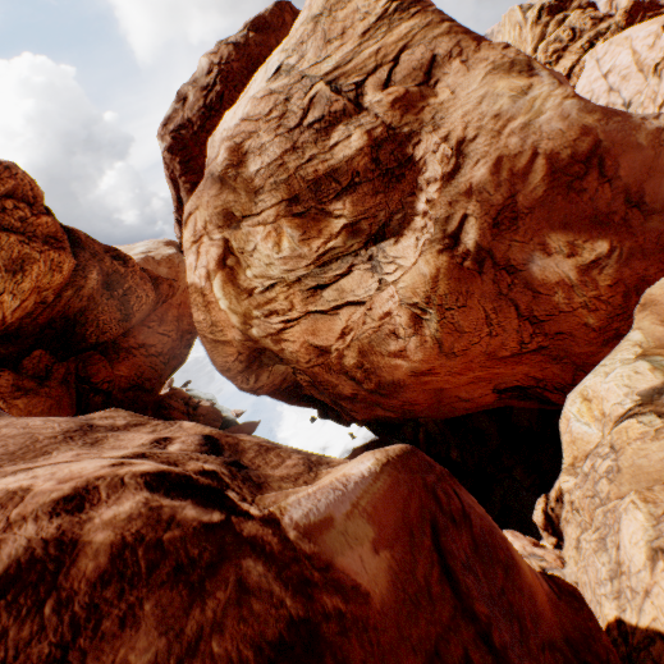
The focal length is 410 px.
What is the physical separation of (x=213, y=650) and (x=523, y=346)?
18.6 metres

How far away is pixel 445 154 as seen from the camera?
1899 centimetres

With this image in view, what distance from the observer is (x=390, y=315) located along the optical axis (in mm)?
19630

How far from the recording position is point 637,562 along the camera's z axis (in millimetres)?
8266

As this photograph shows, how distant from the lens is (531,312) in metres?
18.7

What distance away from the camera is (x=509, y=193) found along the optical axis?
18.1 metres

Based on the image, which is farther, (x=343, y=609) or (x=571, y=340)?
(x=571, y=340)

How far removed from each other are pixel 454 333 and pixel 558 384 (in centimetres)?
532

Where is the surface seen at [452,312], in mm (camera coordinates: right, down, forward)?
(5275, -886, 18569)

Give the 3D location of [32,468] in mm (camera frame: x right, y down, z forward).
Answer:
(-2933, 1334, 3843)

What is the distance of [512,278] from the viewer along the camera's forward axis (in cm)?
1857

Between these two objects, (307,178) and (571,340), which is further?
(307,178)

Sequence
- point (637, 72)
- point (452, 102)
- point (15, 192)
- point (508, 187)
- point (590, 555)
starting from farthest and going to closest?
point (637, 72)
point (15, 192)
point (452, 102)
point (508, 187)
point (590, 555)

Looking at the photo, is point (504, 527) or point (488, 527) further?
point (504, 527)

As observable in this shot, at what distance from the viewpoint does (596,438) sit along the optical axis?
13.8 meters

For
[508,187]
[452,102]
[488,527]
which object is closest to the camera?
[488,527]

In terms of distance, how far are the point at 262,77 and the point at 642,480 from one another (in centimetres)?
2900

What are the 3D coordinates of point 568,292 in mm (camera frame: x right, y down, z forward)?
(9946, -1716, 18029)

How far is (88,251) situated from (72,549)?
35.9 metres

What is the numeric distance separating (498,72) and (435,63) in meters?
3.51

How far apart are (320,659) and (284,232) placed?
67.4 ft

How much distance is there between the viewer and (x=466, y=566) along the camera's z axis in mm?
4963

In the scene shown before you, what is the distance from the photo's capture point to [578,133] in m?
16.9
